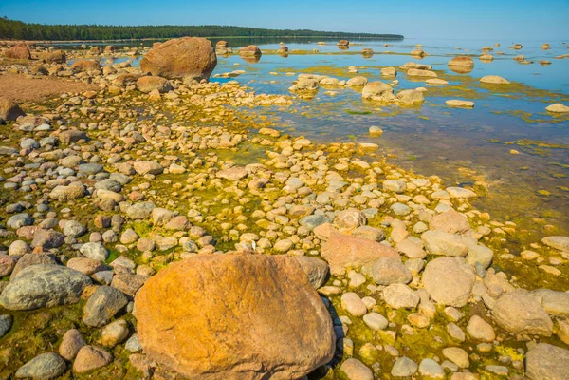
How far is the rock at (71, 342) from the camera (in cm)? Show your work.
Edges: (80, 332), (60, 356)
True size ≈ 28.2 cm
Apparent size = √((80 − 60)² + (356 − 332)²) = 31 px
Focal length ≈ 320 px
Depth = focal length × true size ÷ apparent size = 320 × 28.2 ÷ 31 = 291.1 cm
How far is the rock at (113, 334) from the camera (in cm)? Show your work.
Edges: (100, 333), (129, 332)
True size ≈ 27.4 cm
Apparent size = √((129 − 100)² + (333 − 332)²) = 29 px
Depth = focal length × true size ÷ apparent size = 320 × 27.4 ÷ 29 = 302.3 cm
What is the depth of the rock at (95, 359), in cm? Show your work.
Edges: (72, 368), (112, 355)
True size ≈ 36.6 cm
Apparent size = √((112 − 72)² + (368 − 355)²) = 42 px
Depth = focal length × true size ÷ apparent size = 320 × 36.6 ÷ 42 = 278.9 cm
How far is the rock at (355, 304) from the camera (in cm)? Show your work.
Edges: (340, 305), (365, 305)
True size ≈ 28.1 cm
Apparent size = 365 − 340 = 25 px
Depth = focal length × true size ÷ apparent size = 320 × 28.1 ÷ 25 = 359.7 cm
